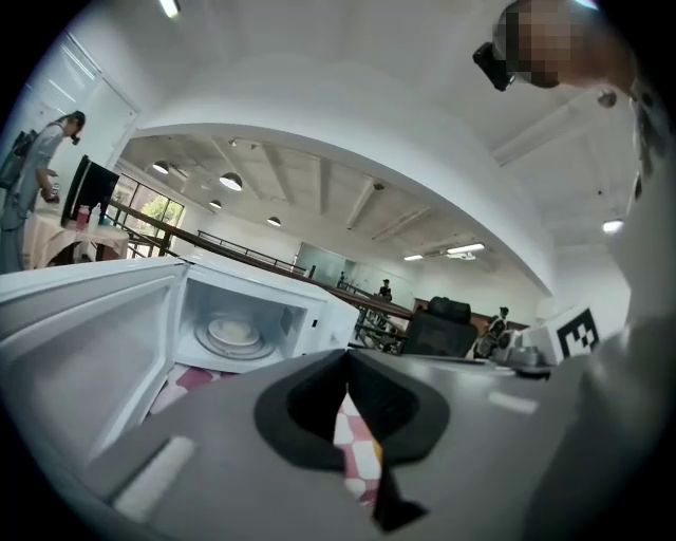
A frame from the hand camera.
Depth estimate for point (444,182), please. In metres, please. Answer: 1.38
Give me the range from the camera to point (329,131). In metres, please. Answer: 1.23
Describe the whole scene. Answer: A gripper points toward a white appliance with its door open and dishware inside, resting on a checked cloth. Behind it is a large white room with railings and ceiling lights. A person stands by a table on the left, and another person is close by at the upper right.
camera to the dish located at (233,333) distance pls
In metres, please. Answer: 0.40
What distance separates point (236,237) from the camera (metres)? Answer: 5.02
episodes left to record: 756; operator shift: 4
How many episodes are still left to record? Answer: There are 756 episodes left to record.
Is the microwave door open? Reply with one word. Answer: Yes
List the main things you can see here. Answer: Open microwave, dishware, gripper, people, railing, ceiling lights, checked cloth
